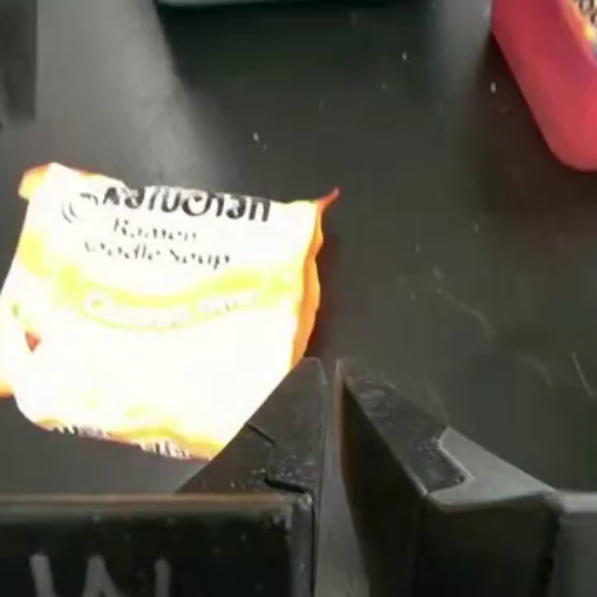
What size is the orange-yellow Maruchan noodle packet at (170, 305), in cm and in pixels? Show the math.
Actual span ≈ 12.8 cm
Edges: (11, 270), (307, 336)
Span in the image = √((307 - 11)² + (336 - 270)²) = 303 px
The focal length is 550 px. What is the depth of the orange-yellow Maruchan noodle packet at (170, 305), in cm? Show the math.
Distance from the camera = focal length × actual span / span in the image = 550 × 12.8 / 303 = 23.2 cm
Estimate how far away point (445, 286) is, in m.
0.239
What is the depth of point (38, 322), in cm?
21.9
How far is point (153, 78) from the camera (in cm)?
30.8
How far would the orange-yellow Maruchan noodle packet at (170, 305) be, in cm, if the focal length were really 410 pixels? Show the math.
Distance from the camera = focal length × actual span / span in the image = 410 × 12.8 / 303 = 17.3 cm
